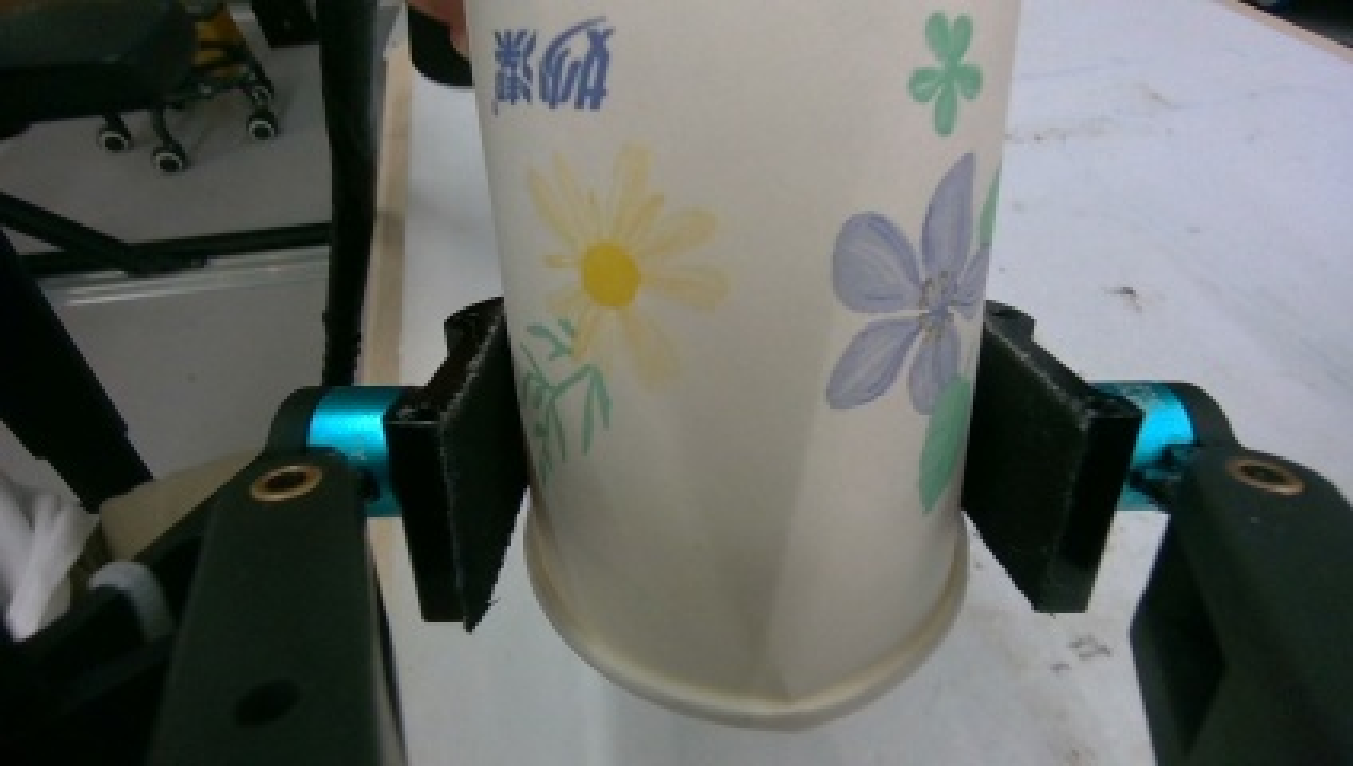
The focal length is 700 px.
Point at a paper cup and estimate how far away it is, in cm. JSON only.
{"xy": [745, 148], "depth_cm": 6.4}
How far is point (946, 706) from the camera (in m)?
0.155
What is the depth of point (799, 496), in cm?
7.7
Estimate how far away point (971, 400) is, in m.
0.090
